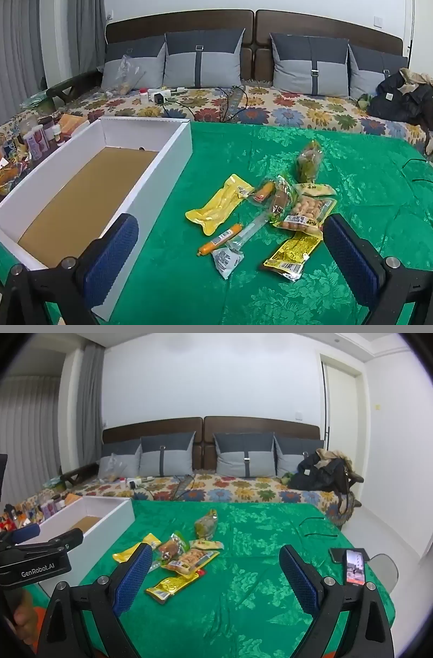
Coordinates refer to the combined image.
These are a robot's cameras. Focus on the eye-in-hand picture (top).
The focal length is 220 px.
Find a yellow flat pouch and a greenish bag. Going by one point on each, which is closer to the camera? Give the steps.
Yellow flat pouch: at (217, 204), depth: about 41.8 cm
Greenish bag: at (310, 162), depth: about 46.3 cm
Depths: 41.8 < 46.3
Answer: yellow flat pouch
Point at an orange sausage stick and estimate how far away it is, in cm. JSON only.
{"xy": [220, 239], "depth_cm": 35.2}
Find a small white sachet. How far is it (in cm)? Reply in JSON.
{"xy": [228, 261], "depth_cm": 31.3}
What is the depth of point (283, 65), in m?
1.36
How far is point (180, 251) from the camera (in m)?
0.34
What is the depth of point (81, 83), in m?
1.43
